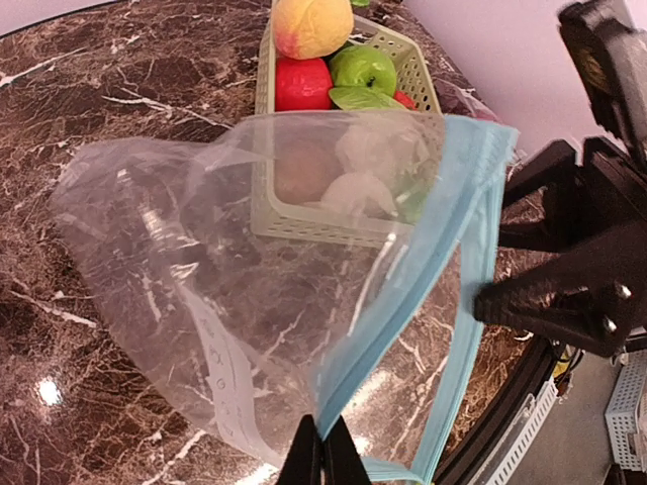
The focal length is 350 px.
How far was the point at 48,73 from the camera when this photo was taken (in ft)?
0.89

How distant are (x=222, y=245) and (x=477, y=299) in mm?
209

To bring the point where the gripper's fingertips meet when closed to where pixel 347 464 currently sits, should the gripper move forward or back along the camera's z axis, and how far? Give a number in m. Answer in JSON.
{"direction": "back", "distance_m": 0.027}

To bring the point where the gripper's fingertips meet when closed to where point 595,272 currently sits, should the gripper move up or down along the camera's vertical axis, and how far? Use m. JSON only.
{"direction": "up", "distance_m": 0.043}

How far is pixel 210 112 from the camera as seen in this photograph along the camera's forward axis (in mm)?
341

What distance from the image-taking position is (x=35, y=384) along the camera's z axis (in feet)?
0.65

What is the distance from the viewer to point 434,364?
0.36 m

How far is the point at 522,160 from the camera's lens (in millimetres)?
641

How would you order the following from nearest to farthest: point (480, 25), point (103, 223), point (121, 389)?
1. point (121, 389)
2. point (103, 223)
3. point (480, 25)

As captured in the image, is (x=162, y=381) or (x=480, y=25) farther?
(x=480, y=25)

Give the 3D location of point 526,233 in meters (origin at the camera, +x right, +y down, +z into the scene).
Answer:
(0.120, -0.006, 0.173)

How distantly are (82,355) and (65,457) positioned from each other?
0.09 meters

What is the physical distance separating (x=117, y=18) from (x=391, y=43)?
0.36 metres

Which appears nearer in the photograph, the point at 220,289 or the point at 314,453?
the point at 314,453

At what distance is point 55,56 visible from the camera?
0.28 meters

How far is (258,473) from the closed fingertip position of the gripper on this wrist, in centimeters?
21.9

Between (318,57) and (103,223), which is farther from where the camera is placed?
(318,57)

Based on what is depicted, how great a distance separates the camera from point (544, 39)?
50.1 centimetres

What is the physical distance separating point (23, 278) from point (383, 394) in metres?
0.35

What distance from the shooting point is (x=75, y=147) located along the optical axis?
268 millimetres

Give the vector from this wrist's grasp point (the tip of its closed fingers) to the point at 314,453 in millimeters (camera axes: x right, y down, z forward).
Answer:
(-2, -4, -20)

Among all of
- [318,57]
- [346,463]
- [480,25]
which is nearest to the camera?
[346,463]

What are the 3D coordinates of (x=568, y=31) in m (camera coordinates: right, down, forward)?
(0.099, -0.083, 0.092)

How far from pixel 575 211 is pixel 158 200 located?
11.97 inches

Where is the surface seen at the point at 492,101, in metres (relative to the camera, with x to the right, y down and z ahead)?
(0.394, -0.315, 0.656)

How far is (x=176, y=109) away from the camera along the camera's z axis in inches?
12.79

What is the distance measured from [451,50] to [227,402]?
80.6cm
